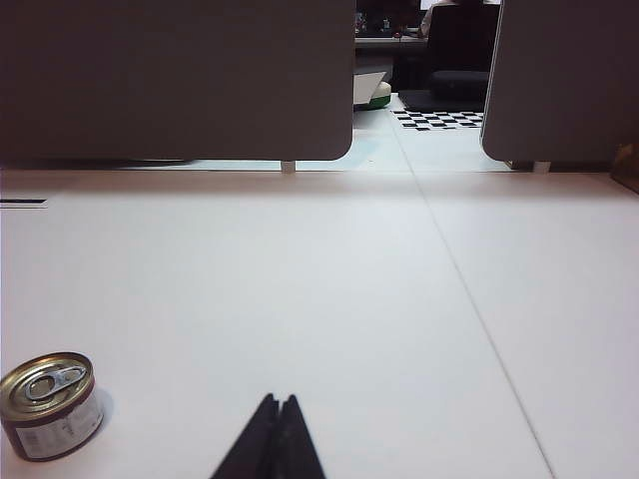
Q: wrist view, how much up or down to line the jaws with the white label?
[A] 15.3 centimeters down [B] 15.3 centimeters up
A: [A] 15.3 centimeters down
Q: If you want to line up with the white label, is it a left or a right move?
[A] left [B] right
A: [A] left
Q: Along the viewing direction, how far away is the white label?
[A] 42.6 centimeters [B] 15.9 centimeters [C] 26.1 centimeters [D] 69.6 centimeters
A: [C] 26.1 centimeters
